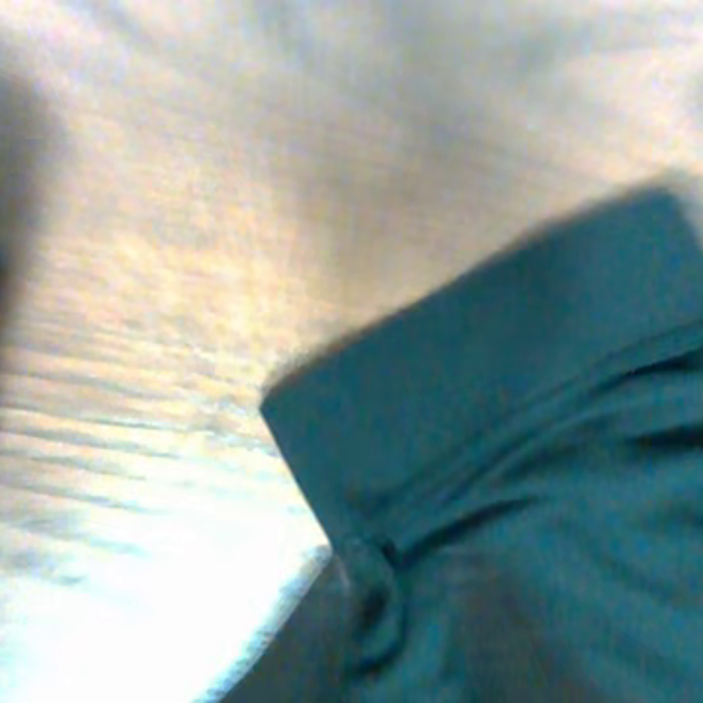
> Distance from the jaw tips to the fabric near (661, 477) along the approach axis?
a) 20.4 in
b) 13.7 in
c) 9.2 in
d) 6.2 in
d
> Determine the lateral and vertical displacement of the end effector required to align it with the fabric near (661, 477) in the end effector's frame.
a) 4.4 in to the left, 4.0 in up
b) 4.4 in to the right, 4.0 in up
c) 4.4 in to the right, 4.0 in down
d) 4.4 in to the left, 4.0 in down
c
